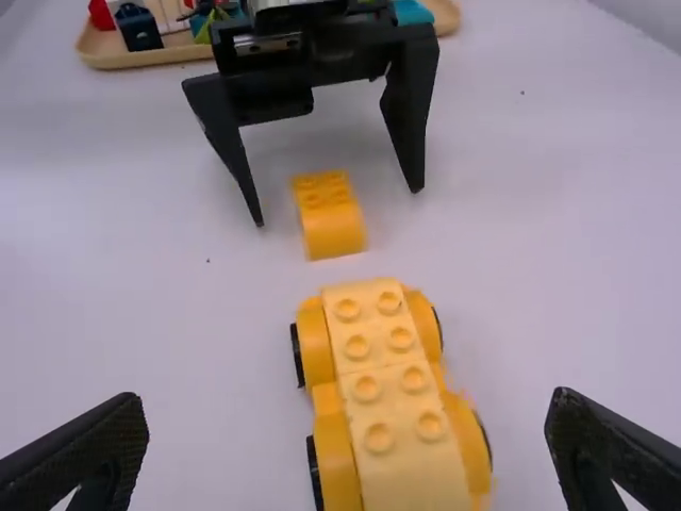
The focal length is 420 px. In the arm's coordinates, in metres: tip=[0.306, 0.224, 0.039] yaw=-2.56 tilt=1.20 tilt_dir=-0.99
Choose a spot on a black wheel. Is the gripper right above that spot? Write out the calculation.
Black wheel: at (294, 329)
Where the gripper would land: (344, 472)
Error right in the picture ≈ -0.021 m
Error up in the picture ≈ 0.056 m
Picture right, in the arm's axes = (cos(yaw), sin(yaw)) = (cos(-2.56), sin(-2.56)) = (-0.836, -0.549)
Picture up, in the arm's axes = (-sin(yaw), cos(yaw)) = (0.549, -0.836)
Move = error right × picture right + error up × picture up = -0.021 × (-0.836, -0.549) + 0.056 × (0.549, -0.836) = (0.048, -0.035) m
New position = tip + move = (0.306, 0.224) + (0.048, -0.035) = (0.354, 0.189) m
Distance to move = √(0.048² + (-0.035)²) = 0.059 m
Lined up (within 0.02 m)? 0.059 ≥ 0.02, so no
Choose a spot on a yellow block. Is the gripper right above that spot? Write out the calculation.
Yellow block: at (334, 231)
Where the gripper would land: (344, 472)
Error right in the picture ≈ -0.005 m
Error up in the picture ≈ 0.123 m
Picture right, in the arm's axes = (cos(yaw), sin(yaw)) = (cos(-2.56), sin(-2.56)) = (-0.836, -0.549)
Picture up, in the arm's axes = (-sin(yaw), cos(yaw)) = (0.549, -0.836)
Move = error right × picture right + error up × picture up = -0.005 × (-0.836, -0.549) + 0.123 × (0.549, -0.836) = (0.072, -0.100) m
New position = tip + move = (0.306, 0.224) + (0.072, -0.100) = (0.378, 0.124) m
Distance to move = √(0.072² + (-0.100)²) = 0.123 m
Lined up (within 0.02 m)? 0.123 ≥ 0.02, so no
